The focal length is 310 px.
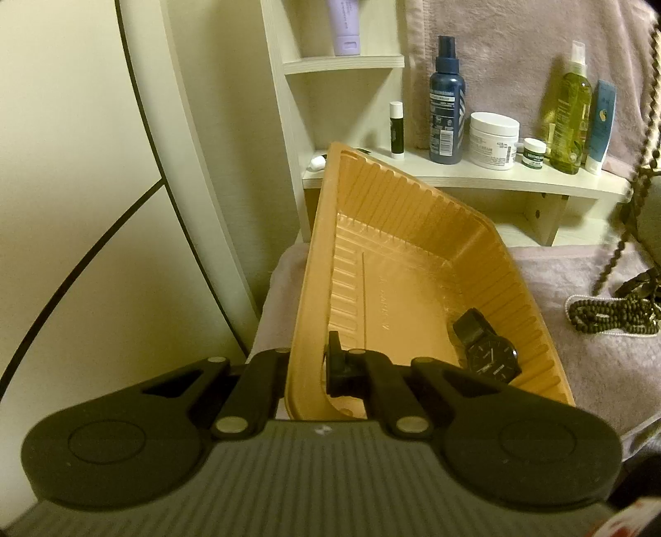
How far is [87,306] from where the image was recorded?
0.253m

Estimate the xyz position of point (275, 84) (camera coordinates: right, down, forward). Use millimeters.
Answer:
(-46, -173, 259)

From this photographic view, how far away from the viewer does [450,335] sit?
25.3 centimetres

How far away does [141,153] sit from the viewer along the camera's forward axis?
33.1 cm

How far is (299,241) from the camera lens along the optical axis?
1.323ft

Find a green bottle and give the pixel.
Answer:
(569, 111)

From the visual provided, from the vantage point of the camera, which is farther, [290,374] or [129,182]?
[129,182]

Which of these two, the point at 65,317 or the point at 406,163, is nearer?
the point at 65,317

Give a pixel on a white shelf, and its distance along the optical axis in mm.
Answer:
(454,176), 306 mm

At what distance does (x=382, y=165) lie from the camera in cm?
28.7

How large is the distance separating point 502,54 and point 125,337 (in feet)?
1.865

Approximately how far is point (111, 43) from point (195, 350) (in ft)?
1.542

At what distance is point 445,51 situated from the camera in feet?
0.821

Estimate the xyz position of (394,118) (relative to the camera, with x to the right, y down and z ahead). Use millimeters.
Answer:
(81, -164, 314)

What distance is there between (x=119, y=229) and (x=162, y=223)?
3.33 inches

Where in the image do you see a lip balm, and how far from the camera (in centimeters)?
(396, 130), 32.3 centimeters

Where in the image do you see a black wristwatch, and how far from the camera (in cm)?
(489, 351), 21.0 cm

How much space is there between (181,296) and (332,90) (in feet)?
1.181

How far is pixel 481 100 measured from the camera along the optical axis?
0.302m

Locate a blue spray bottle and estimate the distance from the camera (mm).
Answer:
(446, 103), 279 mm

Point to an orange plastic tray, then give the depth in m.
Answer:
(417,239), 0.331 m

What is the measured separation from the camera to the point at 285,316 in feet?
1.037

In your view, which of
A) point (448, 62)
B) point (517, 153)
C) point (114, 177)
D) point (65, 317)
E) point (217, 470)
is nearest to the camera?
point (217, 470)
